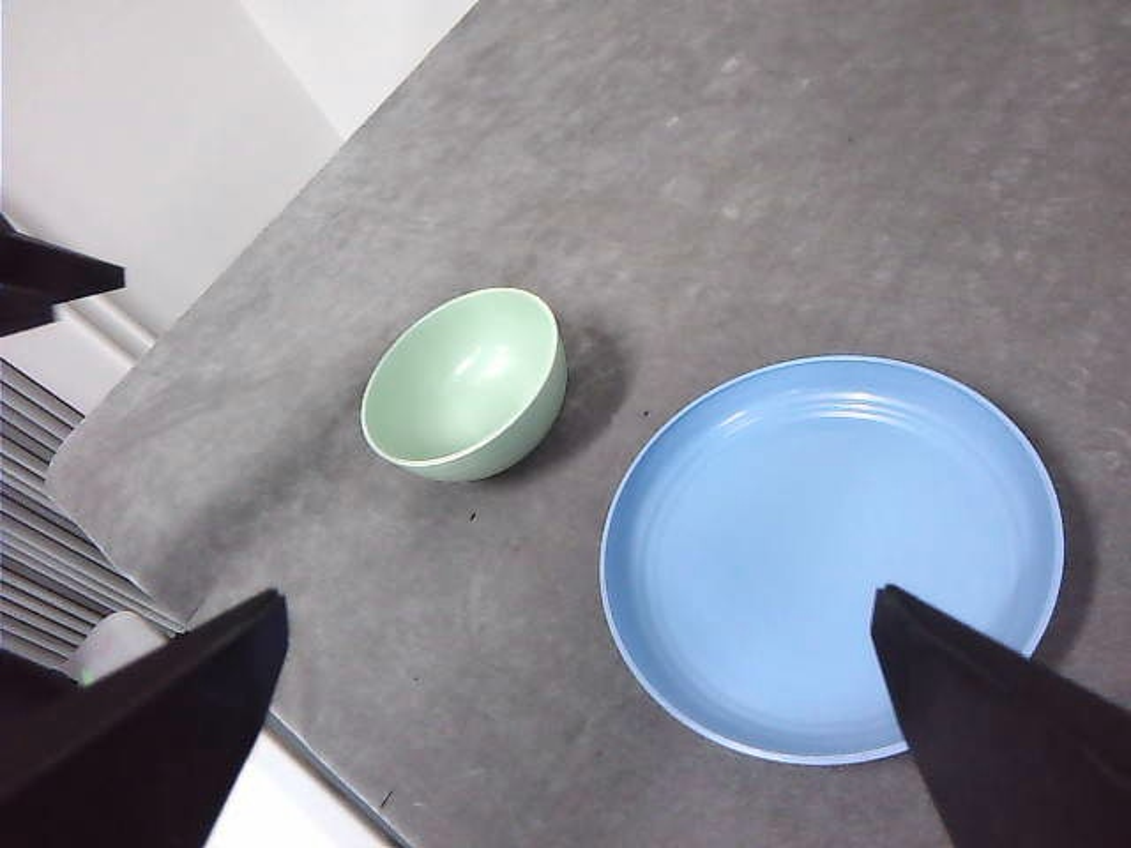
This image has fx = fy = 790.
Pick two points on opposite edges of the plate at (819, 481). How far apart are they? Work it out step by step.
Physical size ≈ 19.6 cm
Opposite edges: (647, 691), (1006, 416)
Size in pixels = √((1006 - 647)² + (691 - 416)²) = 452 px
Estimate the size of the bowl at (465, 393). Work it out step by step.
Physical size ≈ 13.1 cm
Opposite edges: (395, 463), (548, 309)
Size in pixels = √((548 - 395)² + (463 - 309)²) = 217 px
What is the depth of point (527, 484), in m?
0.476
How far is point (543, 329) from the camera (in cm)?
48.7
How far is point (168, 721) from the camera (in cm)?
9.3
